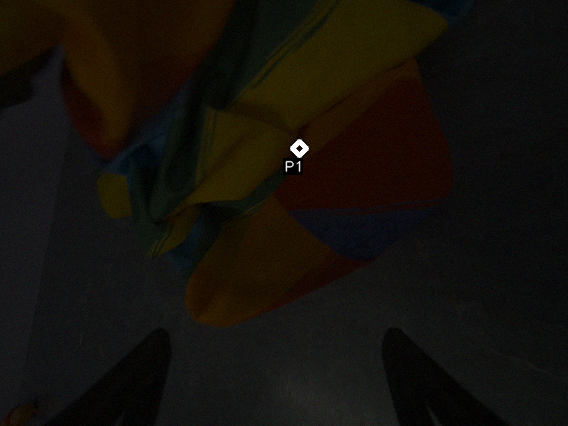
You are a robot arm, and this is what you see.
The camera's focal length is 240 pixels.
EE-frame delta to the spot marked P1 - 20 millimeters right, 44 millimeters up and 112 millimeters forward
